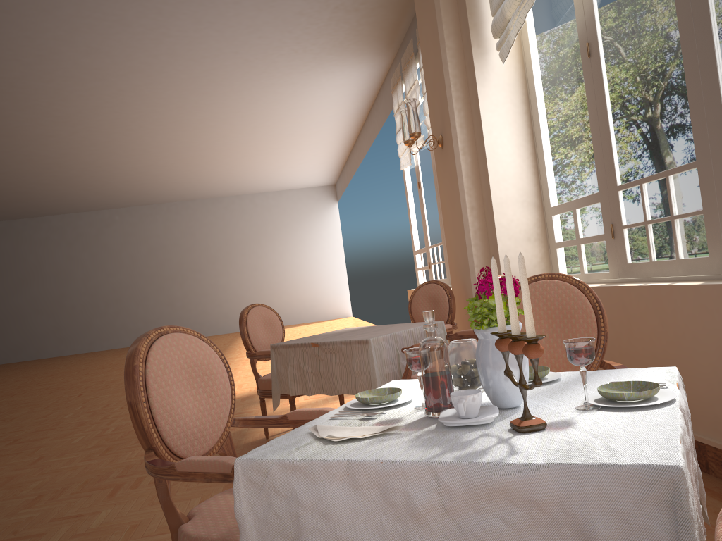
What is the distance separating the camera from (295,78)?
8.95 meters

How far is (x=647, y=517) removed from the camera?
880 millimetres

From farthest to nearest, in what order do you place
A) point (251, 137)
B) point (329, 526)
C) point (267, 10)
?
point (251, 137) → point (267, 10) → point (329, 526)

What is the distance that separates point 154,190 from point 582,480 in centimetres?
1630

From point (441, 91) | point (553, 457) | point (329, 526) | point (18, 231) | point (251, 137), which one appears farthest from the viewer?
point (18, 231)

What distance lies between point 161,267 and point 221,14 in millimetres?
12485

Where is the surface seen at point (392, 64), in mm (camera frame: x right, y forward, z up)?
(442, 8816, 3015)

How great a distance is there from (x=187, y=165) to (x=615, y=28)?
38.3ft

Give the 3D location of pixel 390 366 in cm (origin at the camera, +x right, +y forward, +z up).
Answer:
(17, 344, -49)

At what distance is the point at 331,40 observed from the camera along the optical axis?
7.73 meters

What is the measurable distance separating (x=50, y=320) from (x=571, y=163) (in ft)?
56.7

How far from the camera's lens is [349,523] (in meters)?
1.09

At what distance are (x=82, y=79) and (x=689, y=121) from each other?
294 inches

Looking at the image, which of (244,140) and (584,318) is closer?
(584,318)

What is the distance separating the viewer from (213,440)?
5.97 ft

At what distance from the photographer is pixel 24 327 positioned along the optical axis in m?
17.6

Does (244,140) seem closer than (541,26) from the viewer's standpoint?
No

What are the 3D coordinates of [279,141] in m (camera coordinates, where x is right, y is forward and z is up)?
(-1.64, 12.58, 2.74)

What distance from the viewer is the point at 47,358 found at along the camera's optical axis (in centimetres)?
1730

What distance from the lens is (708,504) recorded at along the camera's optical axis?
2.32 meters

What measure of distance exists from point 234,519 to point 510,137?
3.36 m

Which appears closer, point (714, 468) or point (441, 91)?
point (714, 468)

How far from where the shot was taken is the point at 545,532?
0.95 m
